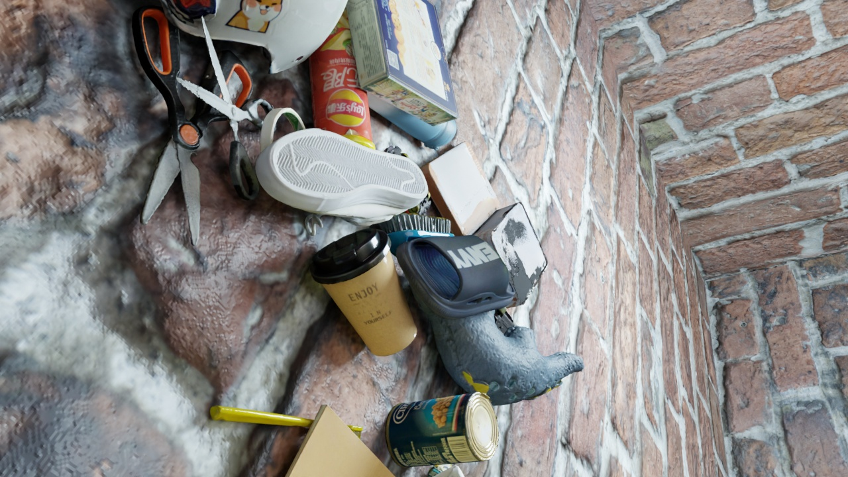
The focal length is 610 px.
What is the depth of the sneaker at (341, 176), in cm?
67.1
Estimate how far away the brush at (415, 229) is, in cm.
82.0
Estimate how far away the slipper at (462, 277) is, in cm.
76.7
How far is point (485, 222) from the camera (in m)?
0.952
